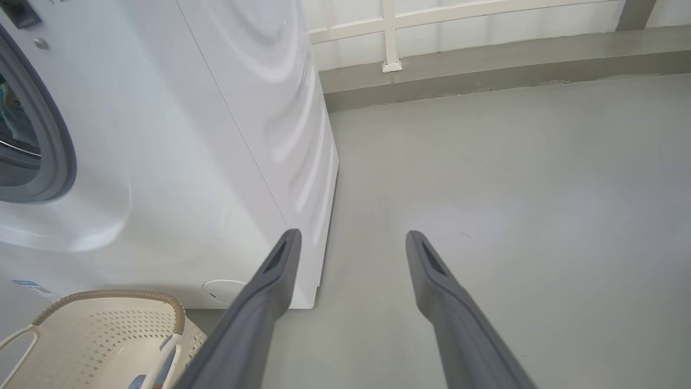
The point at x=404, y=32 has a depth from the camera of 100.9 cm.
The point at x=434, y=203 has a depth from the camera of 56.2 cm.
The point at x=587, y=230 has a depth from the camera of 44.6 cm.
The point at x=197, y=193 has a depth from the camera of 24.9 cm.
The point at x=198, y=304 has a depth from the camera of 43.3 cm.
